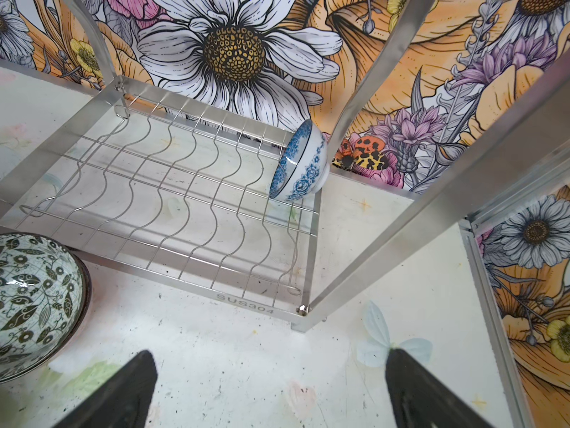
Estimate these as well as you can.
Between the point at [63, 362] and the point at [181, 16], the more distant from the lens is the point at [181, 16].
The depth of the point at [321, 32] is 362 millimeters.
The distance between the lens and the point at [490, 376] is 343 millimeters.
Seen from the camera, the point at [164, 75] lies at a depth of 442 millimeters.
